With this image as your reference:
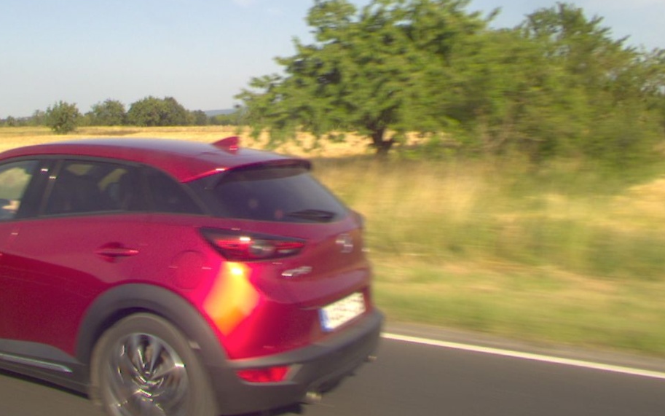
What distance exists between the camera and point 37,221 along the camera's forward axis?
414cm

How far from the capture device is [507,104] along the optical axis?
15733mm

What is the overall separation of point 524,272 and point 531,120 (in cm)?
923

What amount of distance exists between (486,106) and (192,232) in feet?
51.1

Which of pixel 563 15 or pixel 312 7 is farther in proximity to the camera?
pixel 563 15

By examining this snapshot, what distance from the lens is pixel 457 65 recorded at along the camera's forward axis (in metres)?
18.0

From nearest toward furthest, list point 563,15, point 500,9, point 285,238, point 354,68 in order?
point 285,238
point 354,68
point 500,9
point 563,15

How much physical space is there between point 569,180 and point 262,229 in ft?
42.3

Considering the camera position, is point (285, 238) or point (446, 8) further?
point (446, 8)

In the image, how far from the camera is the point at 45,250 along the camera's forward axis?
3.69m

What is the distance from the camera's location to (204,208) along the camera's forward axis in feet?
11.5

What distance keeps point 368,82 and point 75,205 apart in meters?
14.7

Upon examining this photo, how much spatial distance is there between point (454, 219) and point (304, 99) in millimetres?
9646

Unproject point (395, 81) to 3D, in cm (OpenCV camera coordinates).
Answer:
(150, -296, 1750)

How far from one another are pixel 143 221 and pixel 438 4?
16.0 m

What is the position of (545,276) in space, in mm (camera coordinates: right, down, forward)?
(2388, 725, 8706)

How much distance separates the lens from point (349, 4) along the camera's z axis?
2003 cm

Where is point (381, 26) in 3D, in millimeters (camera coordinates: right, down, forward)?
(1305, -4744, 19463)

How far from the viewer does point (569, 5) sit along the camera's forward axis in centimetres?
3559

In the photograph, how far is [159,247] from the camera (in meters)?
3.46

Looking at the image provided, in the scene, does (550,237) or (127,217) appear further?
(550,237)

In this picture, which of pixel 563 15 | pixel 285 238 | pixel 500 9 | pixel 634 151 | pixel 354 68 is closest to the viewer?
pixel 285 238

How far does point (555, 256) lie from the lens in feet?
30.2
